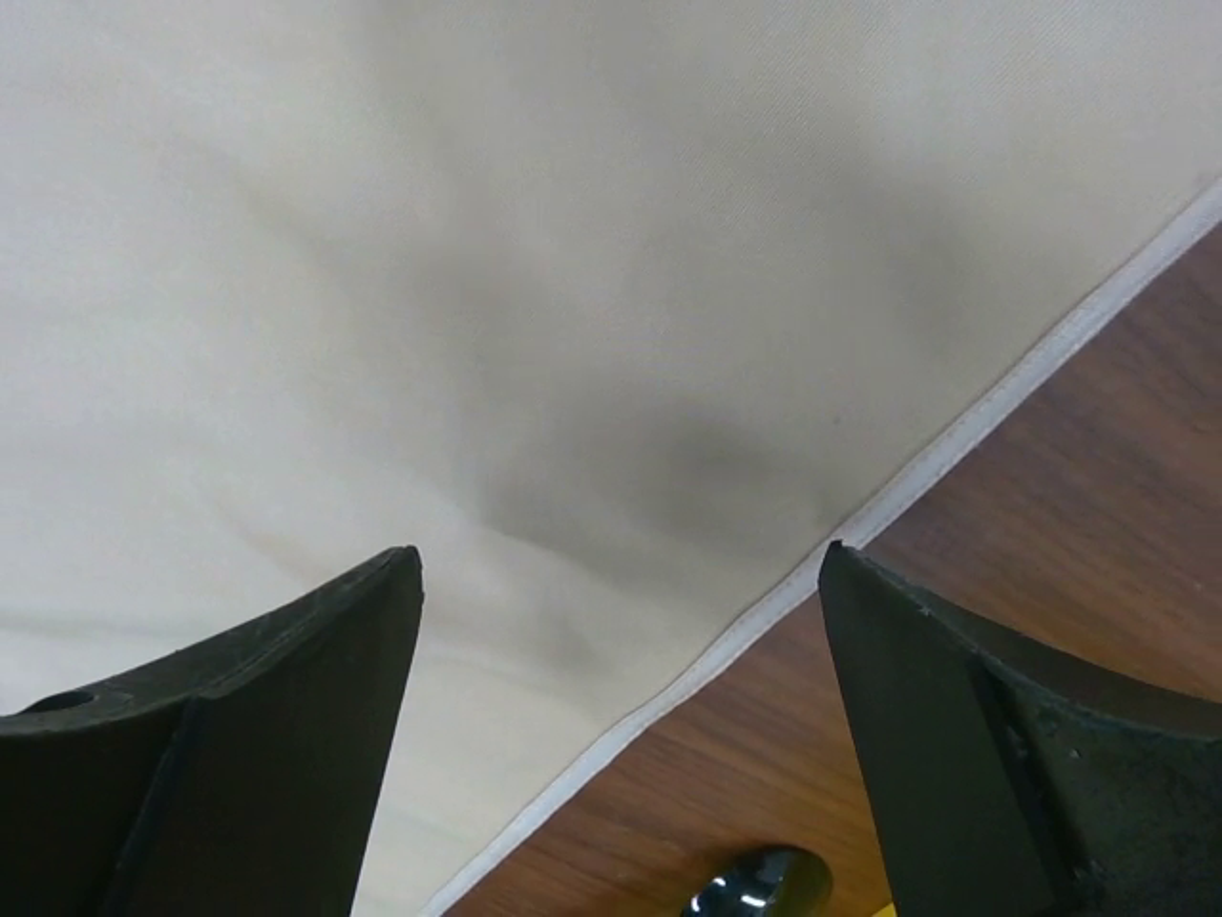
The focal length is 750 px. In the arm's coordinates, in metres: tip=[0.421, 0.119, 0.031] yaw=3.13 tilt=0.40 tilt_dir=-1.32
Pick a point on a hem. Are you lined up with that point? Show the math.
Hem: pixel (900, 497)
Where the gripper would land: (629, 512)
Offset right in the picture ≈ 0.056 m
Offset up in the picture ≈ 0.009 m
Picture right, in the arm's axes = (cos(yaw), sin(yaw)) = (cos(3.13), sin(3.13)) = (-1.000, 0.012)
Picture up, in the arm's axes = (-sin(yaw), cos(yaw)) = (-0.012, -1.000)
Move = offset right × picture right + offset up × picture up = 0.056 × (-1.000, 0.012) + 0.009 × (-0.012, -1.000) = (-0.056, -0.008) m
Target = tip + move = (0.421, 0.119) + (-0.056, -0.008) = (0.365, 0.111) m
Distance to move = √((-0.056)² + (-0.008)²) = 0.057 m
Lined up (within 0.02 m)? 0.057 ≥ 0.02, so no
